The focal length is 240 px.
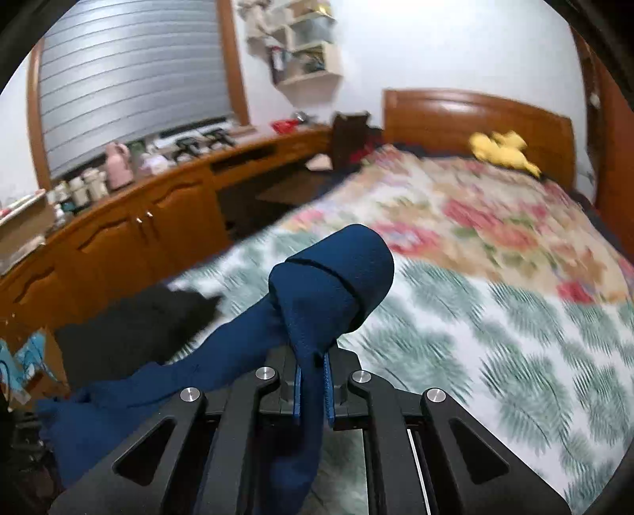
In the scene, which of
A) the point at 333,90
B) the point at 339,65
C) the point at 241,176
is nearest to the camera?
the point at 241,176

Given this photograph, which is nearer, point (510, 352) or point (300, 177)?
point (510, 352)

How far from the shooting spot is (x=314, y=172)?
1.53 metres

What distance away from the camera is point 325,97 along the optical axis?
1.72m

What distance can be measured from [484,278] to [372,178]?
0.81 m

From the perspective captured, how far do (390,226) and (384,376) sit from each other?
19.35 inches

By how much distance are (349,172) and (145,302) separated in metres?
1.09

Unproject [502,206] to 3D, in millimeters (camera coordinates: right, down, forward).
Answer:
(793, -237, 756)

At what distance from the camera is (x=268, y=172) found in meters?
1.47

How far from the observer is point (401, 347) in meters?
0.35

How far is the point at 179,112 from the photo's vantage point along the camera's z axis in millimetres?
1200

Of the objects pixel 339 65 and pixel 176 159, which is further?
pixel 339 65

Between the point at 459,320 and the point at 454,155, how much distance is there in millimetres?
1285

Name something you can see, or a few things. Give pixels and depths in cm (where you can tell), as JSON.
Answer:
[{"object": "window blind", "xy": [131, 75]}, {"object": "bed", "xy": [495, 317], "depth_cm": 35.3}]

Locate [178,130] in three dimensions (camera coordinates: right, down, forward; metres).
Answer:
(-0.861, -0.865, 1.250)

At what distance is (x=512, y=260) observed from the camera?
47.4 centimetres

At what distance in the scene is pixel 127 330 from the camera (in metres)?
0.34

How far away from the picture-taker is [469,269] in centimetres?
47.8
